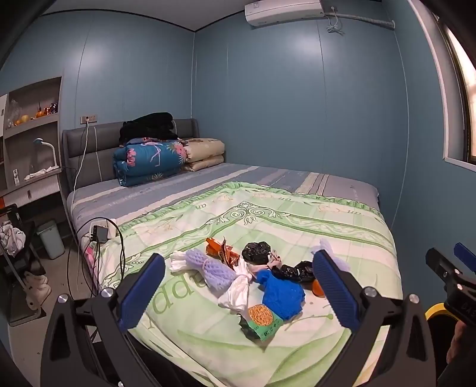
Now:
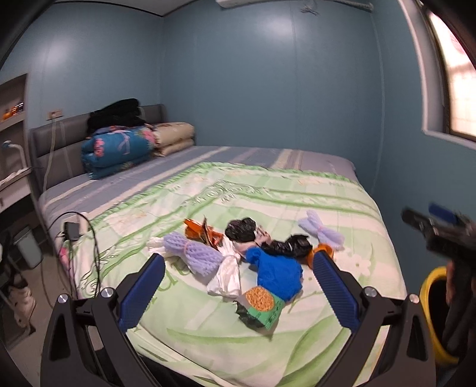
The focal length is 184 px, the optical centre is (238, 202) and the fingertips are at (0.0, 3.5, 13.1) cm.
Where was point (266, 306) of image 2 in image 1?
[264, 322]
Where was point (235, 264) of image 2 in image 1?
[246, 283]
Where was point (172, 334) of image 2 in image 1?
[181, 334]
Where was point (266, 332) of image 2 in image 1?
[260, 343]
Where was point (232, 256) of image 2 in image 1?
[244, 275]
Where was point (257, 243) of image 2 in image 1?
[269, 266]
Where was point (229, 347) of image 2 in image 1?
[227, 352]
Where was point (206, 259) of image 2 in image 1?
[221, 276]
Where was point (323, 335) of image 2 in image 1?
[311, 354]
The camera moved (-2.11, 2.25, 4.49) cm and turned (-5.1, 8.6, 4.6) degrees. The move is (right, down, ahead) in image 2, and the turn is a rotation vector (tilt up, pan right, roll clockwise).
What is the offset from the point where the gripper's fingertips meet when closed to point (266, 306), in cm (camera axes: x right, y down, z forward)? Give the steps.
In image 1: (264, 322)
Lens distortion: too large to triangulate
Depth by eye: about 22.9 cm
Right of the camera: about 4.0 cm
Down from the camera: about 14.9 cm
Offset = (right, down, depth) - fingertips = (4.0, 14.9, 22.9) - (0.0, 3.5, 13.1) = (4.0, 11.4, 9.8) cm
Is that point where the fingertips would close? no
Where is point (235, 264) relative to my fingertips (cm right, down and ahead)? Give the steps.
In image 1: (246, 283)
Lens distortion: too large to triangulate
Depth by eye: about 33.2 cm
Right of the camera: about -0.5 cm
Down from the camera: about 11.7 cm
Offset = (right, down, depth) - fingertips = (-0.5, 11.7, 33.2) - (0.0, 3.5, 13.1) = (-0.5, 8.2, 20.1) cm
Is that point where the fingertips would close? no
